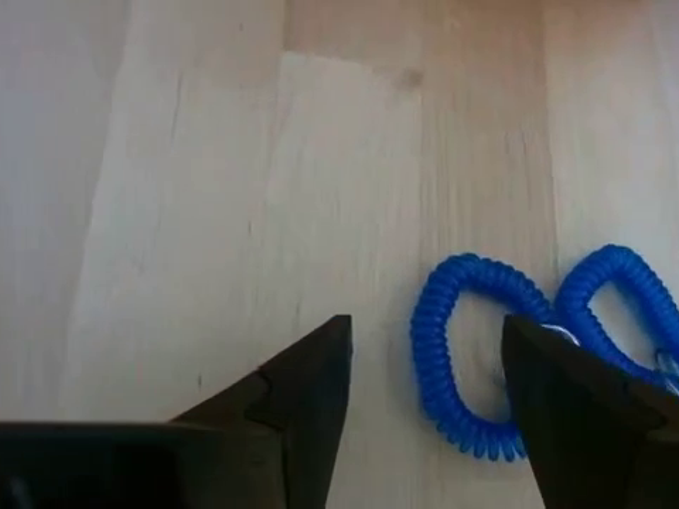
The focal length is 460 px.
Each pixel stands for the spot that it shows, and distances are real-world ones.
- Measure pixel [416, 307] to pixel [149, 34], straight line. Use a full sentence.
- Measured in 3D, the distance from pixel [416, 307] to pixel [149, 34] is 4.7 inches.
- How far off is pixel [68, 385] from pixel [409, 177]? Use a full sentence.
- The vector from pixel [409, 177] to pixel [68, 385] has a length of 4.4 inches.
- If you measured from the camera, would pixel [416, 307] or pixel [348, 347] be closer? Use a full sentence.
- Between pixel [416, 307] and pixel [348, 347], the one that comes first in depth is pixel [348, 347].
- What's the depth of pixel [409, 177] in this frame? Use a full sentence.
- From the look of it, pixel [409, 177] is 5.7 inches from the camera.
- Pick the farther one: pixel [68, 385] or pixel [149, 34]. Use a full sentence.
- Checking pixel [68, 385] against pixel [149, 34], the farther from the camera turns out to be pixel [149, 34].
